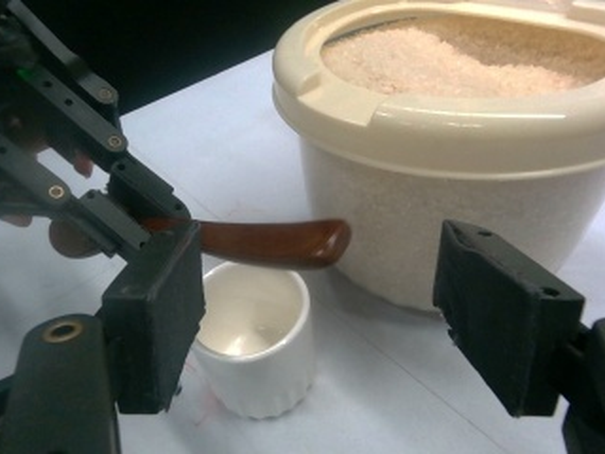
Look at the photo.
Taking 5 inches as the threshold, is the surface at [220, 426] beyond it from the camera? yep
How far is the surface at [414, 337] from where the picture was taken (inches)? ~10 inches
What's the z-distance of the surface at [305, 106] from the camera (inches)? ~7 inches
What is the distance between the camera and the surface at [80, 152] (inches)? ~7 inches
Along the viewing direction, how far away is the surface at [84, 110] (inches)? ~7 inches
